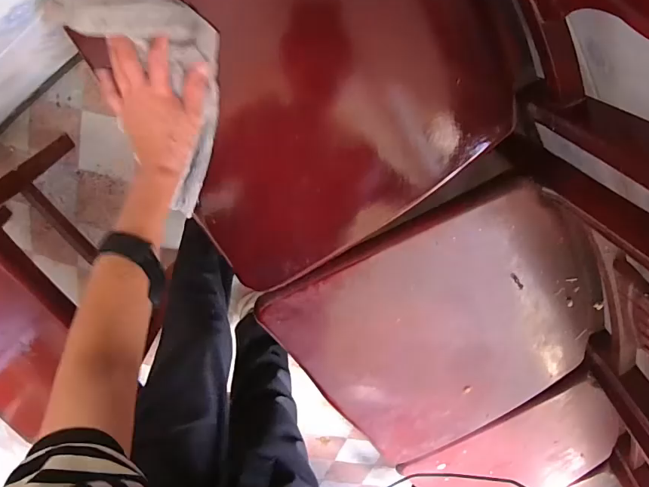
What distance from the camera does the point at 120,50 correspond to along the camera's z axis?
15.42 inches

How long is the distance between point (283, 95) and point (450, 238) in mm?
617

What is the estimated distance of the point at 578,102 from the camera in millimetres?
390

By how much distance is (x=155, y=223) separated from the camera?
1.245 ft

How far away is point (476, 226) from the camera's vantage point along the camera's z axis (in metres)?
0.53

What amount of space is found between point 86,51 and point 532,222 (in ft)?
1.84

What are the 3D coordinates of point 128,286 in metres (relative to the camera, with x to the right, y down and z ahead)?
(-0.152, 0.037, 0.341)

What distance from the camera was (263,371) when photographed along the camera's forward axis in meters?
0.83

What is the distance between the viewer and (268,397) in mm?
754

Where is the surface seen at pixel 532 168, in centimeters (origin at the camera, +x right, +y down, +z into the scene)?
(26.6, -8.7, 54.2)

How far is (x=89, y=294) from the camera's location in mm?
324

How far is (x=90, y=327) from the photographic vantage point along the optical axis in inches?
12.06

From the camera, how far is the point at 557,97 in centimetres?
39.4

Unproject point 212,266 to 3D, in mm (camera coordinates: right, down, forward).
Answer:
(-166, 36, 677)
